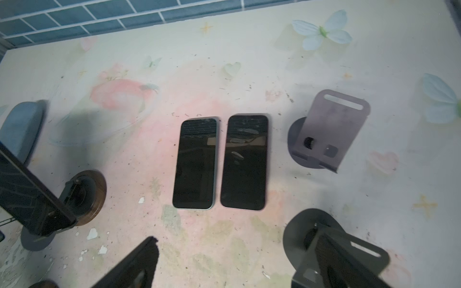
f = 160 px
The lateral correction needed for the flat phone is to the right.
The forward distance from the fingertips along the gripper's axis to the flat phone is 16.5 cm.
